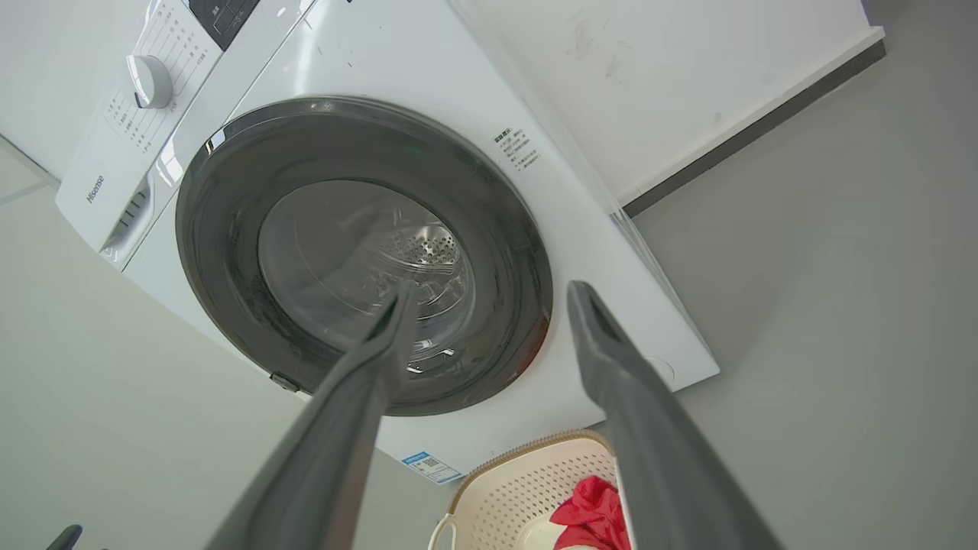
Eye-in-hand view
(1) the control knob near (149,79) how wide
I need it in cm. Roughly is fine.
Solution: 4 cm
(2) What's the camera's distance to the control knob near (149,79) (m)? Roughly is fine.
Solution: 0.38 m
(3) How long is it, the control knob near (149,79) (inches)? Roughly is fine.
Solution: 2 in
